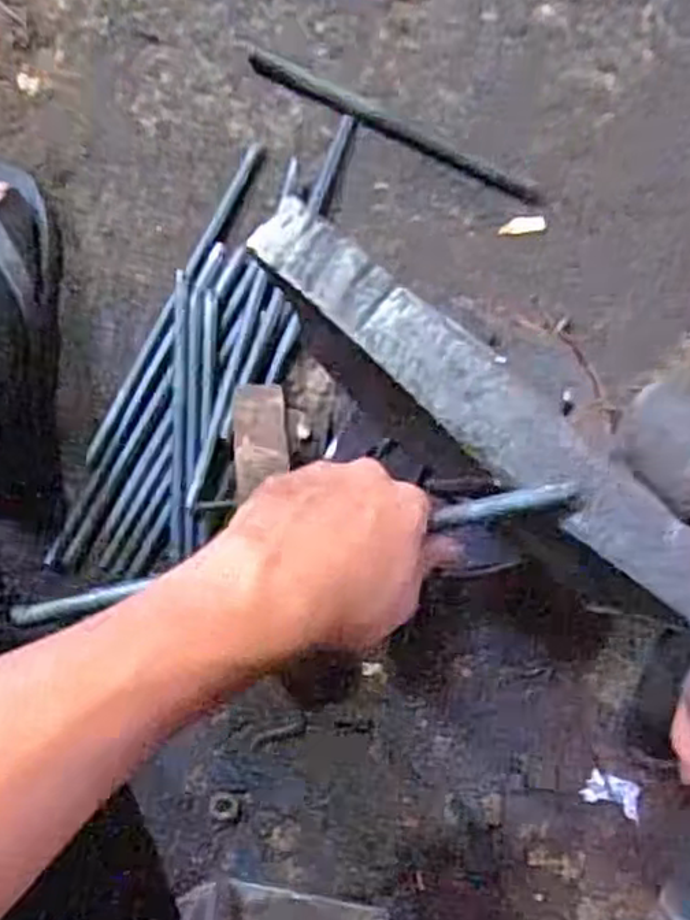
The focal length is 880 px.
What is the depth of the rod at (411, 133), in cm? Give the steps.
Edge pixels: (247, 54), (545, 202)
True span ≈ 29.6 cm
Span in pixels = √((545 − 247)² + (202 − 54)²) = 333 px
Distance = focal length × true span / span in pixels = 880 × 29.6 / 333 = 78.2 cm
